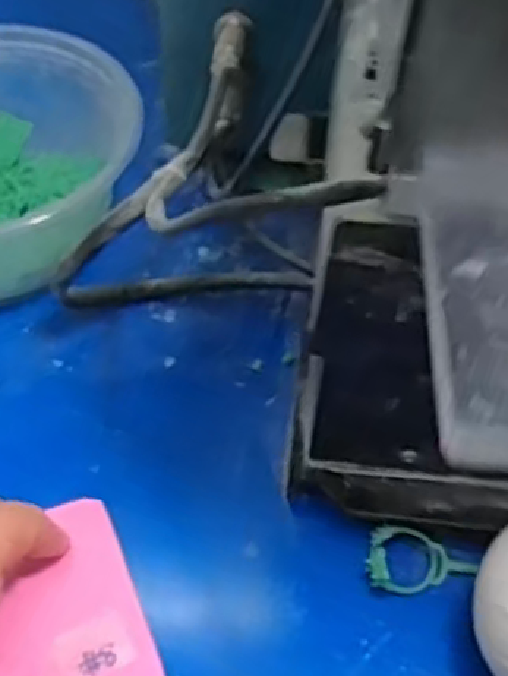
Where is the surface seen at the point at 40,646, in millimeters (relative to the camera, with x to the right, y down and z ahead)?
(-61, 88, 255)

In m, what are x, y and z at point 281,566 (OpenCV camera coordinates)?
(0.009, 0.077, 0.307)

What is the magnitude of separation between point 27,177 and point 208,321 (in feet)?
0.341

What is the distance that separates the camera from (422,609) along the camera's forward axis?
0.298 meters

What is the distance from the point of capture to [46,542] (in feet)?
0.853

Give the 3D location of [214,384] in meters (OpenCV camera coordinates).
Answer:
(-0.016, 0.018, 0.360)

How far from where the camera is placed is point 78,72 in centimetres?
40.4

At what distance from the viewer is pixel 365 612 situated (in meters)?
0.297

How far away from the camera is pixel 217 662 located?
0.280 meters

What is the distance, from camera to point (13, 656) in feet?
0.826

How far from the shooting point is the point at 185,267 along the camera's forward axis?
0.400 metres

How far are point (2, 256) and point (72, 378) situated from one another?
0.054 metres

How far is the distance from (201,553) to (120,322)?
111 mm

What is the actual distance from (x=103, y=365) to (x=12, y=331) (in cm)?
4.2

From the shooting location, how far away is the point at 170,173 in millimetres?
329

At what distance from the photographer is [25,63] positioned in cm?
40.5

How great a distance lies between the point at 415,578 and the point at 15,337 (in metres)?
0.180

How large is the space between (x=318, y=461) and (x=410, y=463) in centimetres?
3.0
